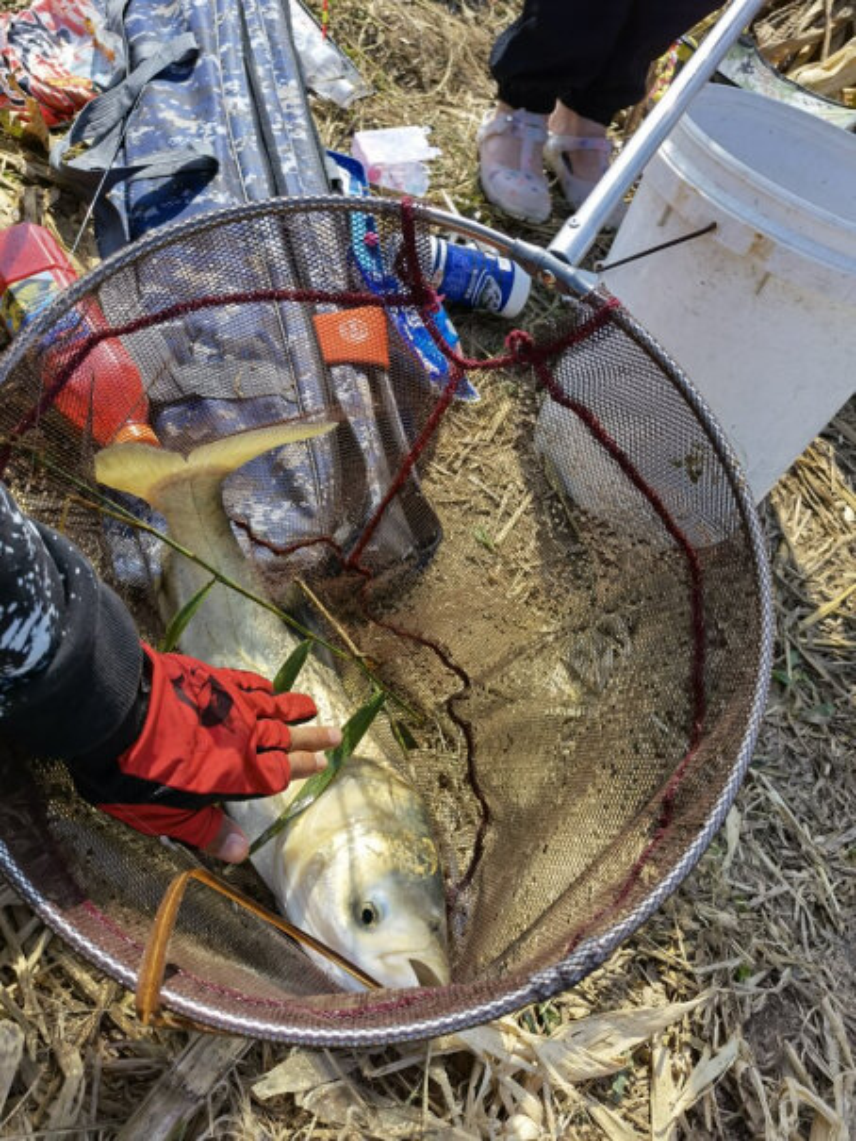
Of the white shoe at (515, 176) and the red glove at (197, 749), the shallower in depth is the red glove.
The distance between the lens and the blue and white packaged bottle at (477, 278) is 1.6 metres.
